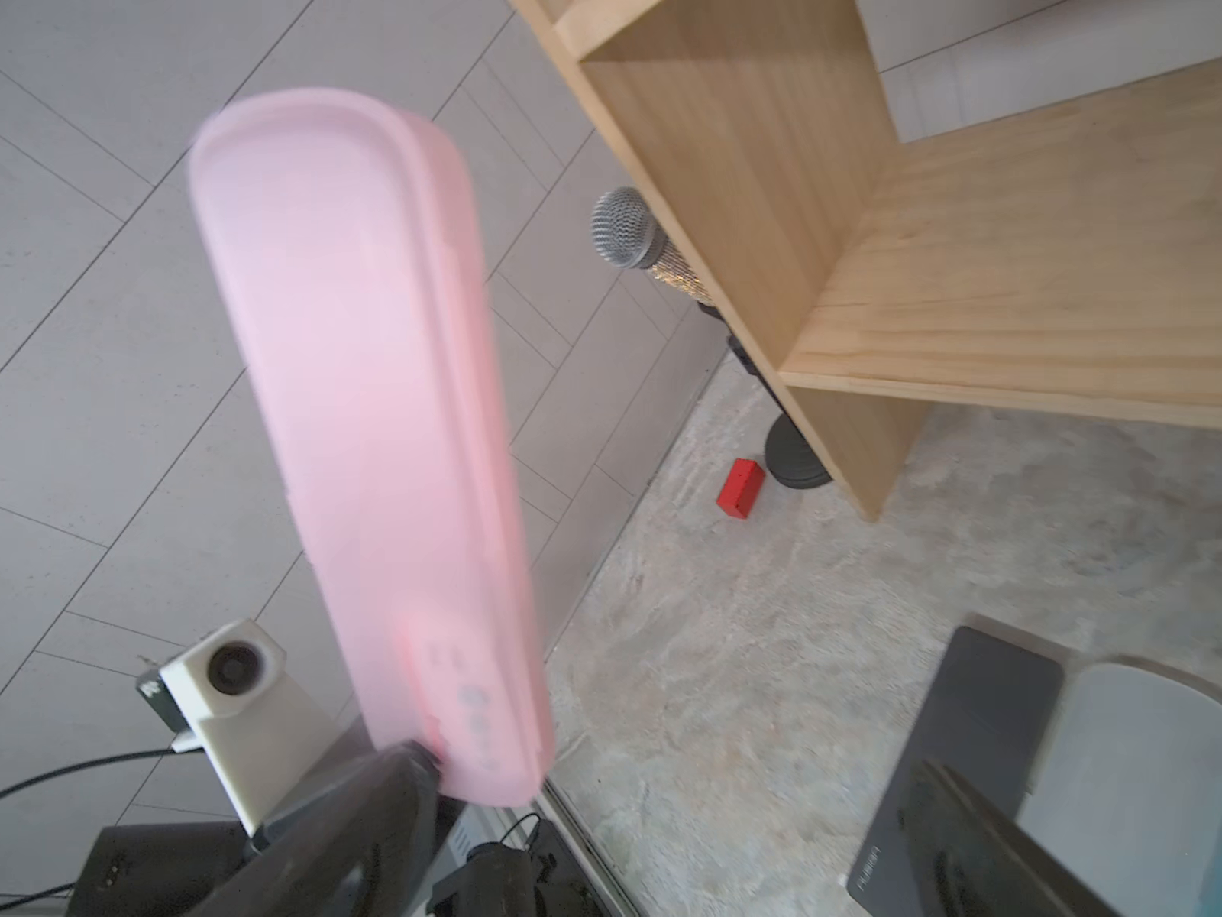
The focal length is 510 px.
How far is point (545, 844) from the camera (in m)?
0.546
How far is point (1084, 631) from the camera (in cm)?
36.2
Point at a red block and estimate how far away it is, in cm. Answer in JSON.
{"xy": [746, 479], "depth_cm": 58.6}
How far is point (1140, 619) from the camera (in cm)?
34.7
